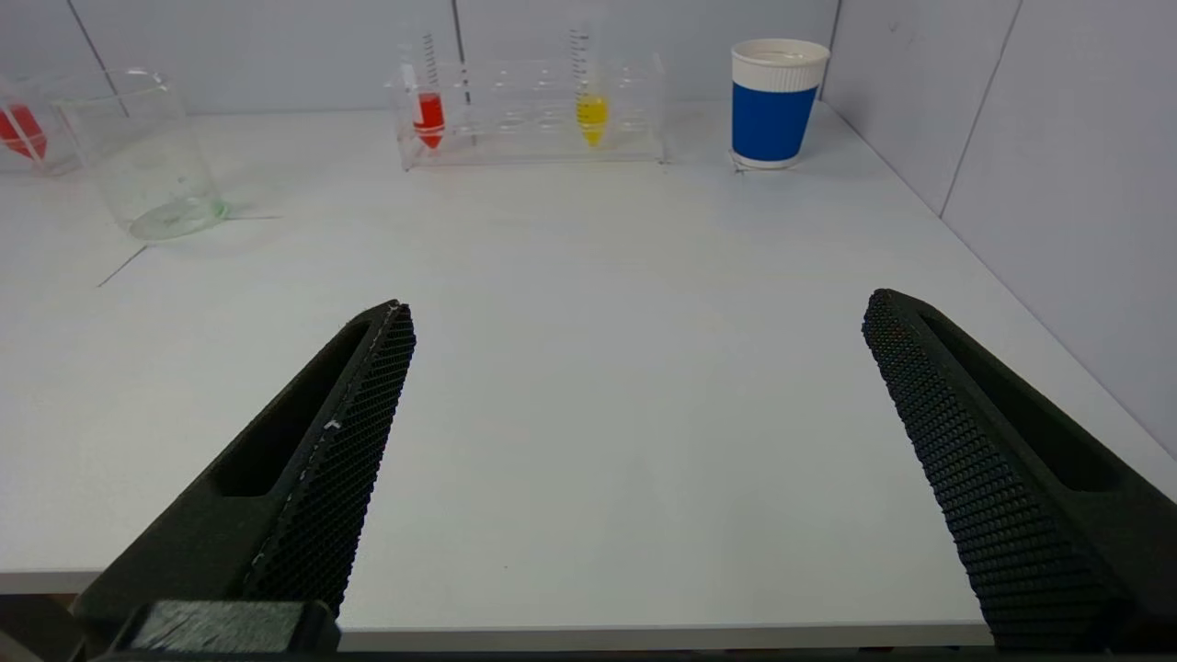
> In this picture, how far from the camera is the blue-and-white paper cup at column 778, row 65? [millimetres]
Somewhere near 448 millimetres.
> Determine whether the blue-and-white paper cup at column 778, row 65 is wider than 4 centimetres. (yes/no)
yes
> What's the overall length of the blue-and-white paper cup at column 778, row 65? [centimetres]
10.8 centimetres, roughly.
